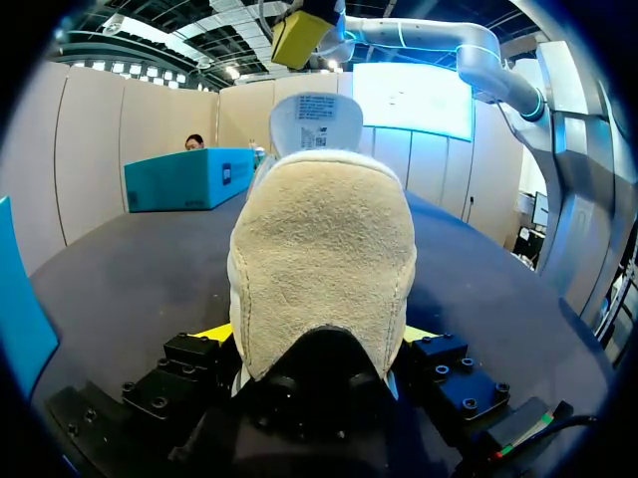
| direct distance the point at (210, 349)–the point at (372, 101) (mm) | 1981 |
| the shoe at (324, 250) depth from viewpoint (mm) | 75 |
| the point at (164, 193) depth estimate (mm) | 406 |
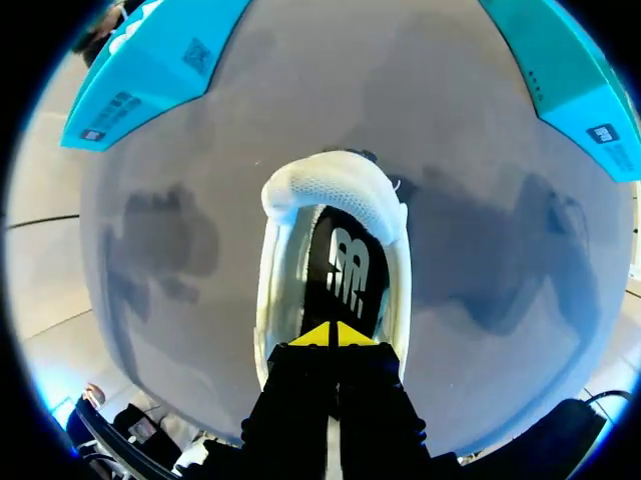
| direct distance the black insole at (346, 262)–the point at (446, 409) (mm) | 265 |
| the black insole at (346, 262) depth from viewpoint (mm) | 134 |
| the point at (447, 180) depth estimate (mm) | 158 |
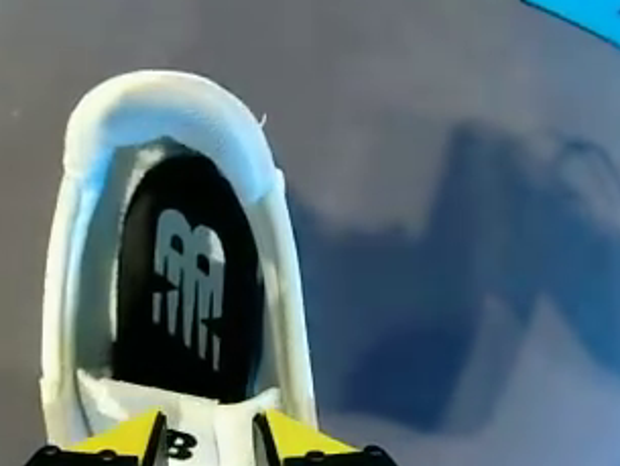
| direct distance the dark insole at (186, 273)–the point at (324, 316) (mm) | 83 |
| the dark insole at (186, 273) depth from viewpoint (mm) | 152 |
| the point at (330, 137) depth estimate (mm) | 212 |
